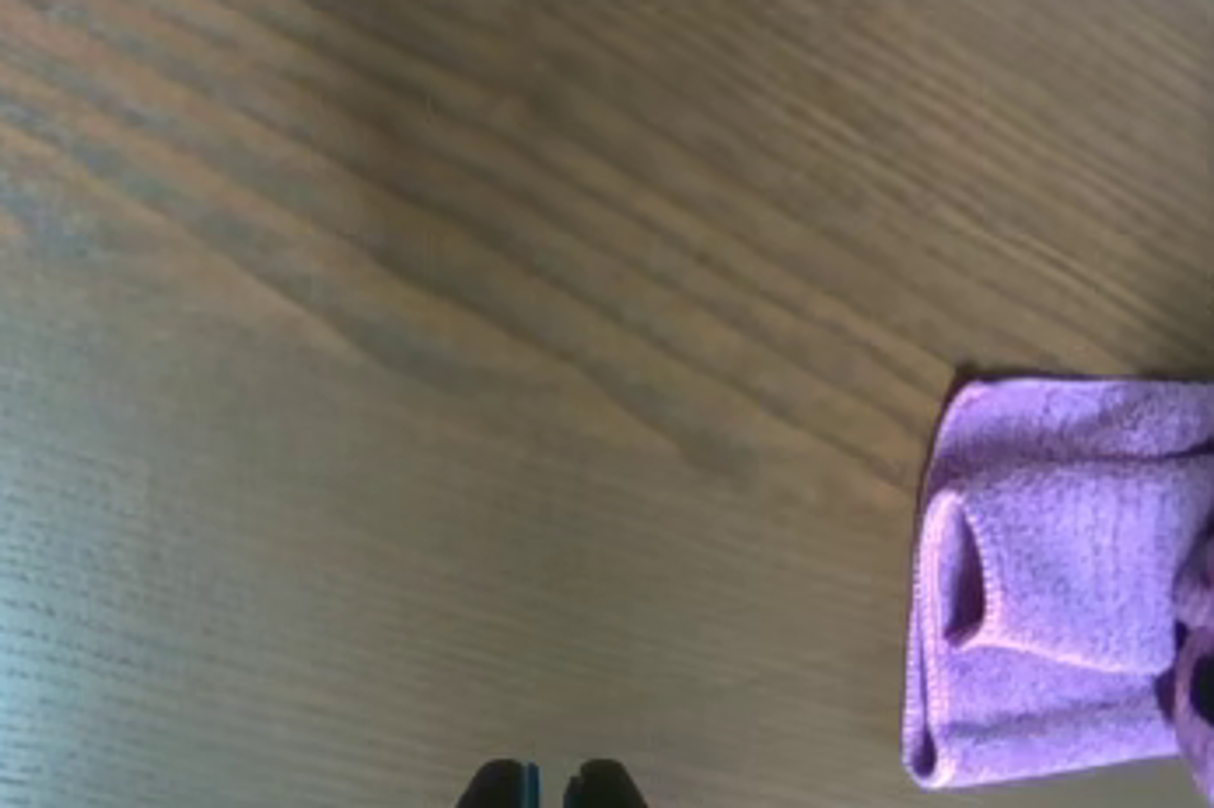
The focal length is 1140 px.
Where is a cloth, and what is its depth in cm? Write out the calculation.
Location: (1170, 519)
Edge pixels: (1138, 758), (1203, 386)
Size in the image = √((1203 − 1138)² + (758 − 386)²) = 378 px
Physical size ≈ 11.9 cm
Depth = focal length × physical size / size in the image = 1140 × 11.9 / 378 = 35.9 cm
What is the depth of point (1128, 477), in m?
0.337
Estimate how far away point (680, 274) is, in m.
0.287
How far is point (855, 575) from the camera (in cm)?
31.7
